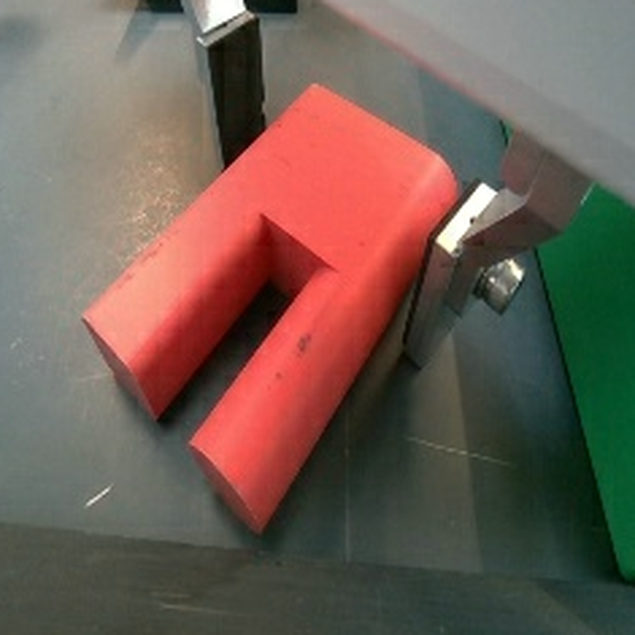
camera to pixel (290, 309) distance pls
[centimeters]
11.2 cm from the camera.

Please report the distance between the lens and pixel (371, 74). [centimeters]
I'd say 19.8 cm.

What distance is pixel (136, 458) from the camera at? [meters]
It's 0.115 m away.

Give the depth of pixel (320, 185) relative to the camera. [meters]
About 0.133 m from the camera.

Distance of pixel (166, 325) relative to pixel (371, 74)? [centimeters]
My estimate is 14.2 cm.

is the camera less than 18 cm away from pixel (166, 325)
yes

